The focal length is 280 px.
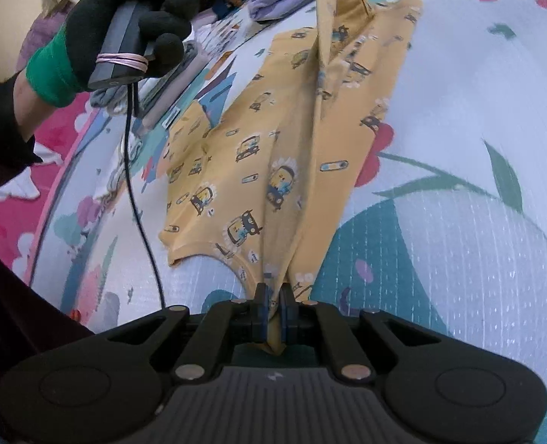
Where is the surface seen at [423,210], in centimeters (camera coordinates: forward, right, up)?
(13.6, 8.0, 0.6)

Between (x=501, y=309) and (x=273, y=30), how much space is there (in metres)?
0.51

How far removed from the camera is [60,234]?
0.73 metres

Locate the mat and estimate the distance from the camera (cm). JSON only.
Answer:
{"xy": [467, 195], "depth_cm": 12.1}

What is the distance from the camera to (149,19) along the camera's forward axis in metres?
0.15

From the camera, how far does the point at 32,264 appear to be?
2.110ft

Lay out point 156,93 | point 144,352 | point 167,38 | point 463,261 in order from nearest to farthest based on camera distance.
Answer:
point 144,352 < point 463,261 < point 167,38 < point 156,93

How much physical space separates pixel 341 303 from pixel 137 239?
35.4 cm

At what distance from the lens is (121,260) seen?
425 mm

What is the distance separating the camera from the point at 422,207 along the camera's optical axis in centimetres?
13.7

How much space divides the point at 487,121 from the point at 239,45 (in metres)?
0.53

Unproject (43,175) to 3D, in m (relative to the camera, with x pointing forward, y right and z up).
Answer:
(0.717, -0.779, 0.157)

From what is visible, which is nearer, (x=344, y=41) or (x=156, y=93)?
(x=344, y=41)

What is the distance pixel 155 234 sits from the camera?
35.6 centimetres

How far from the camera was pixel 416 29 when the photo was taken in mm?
191

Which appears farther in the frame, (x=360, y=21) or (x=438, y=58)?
(x=360, y=21)

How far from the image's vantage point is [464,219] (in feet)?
0.39

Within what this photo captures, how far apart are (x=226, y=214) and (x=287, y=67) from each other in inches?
7.74
